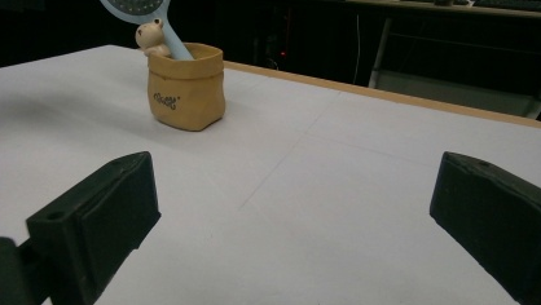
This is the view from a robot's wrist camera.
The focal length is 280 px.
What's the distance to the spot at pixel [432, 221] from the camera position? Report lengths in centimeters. 20.5 centimeters.
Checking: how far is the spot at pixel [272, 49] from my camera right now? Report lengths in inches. Its depth is about 79.0 inches.
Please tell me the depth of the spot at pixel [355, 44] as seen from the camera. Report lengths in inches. Depth: 63.2 inches.
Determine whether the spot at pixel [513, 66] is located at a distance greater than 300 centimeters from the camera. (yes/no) no
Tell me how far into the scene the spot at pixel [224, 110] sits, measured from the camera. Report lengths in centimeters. The camera is 32.7 centimeters from the spot at pixel [224, 110].
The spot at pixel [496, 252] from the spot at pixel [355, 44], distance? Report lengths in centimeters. It's about 171.9 centimeters.
